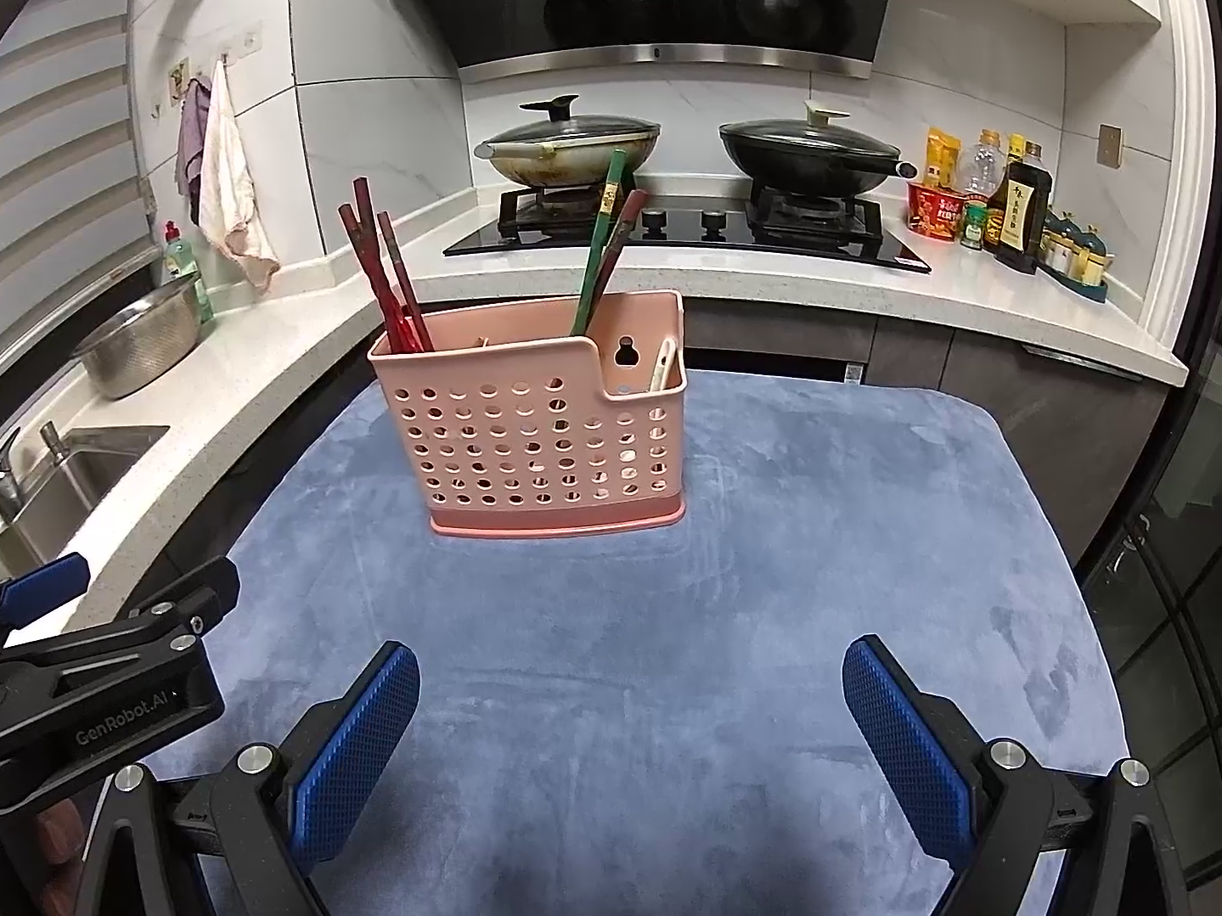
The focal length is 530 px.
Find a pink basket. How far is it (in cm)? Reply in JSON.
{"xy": [527, 437], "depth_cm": 30.7}
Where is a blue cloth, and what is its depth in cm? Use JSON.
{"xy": [631, 812], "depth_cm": 22.5}
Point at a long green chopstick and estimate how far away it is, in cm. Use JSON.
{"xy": [617, 157], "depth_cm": 24.3}
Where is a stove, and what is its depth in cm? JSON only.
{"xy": [768, 218], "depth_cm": 78.4}
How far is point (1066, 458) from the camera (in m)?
0.692
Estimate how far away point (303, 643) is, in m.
0.296
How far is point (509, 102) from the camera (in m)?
0.939
